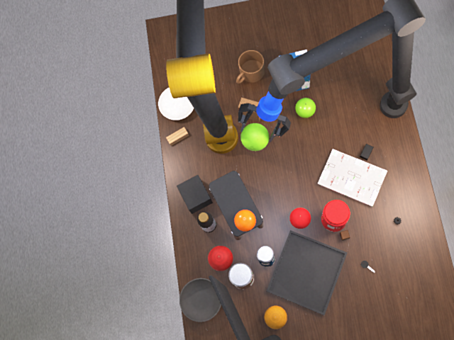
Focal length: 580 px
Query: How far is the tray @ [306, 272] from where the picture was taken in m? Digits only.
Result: 1.89
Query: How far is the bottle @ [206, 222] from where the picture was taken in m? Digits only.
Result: 1.85
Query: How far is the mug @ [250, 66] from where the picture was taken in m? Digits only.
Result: 2.11
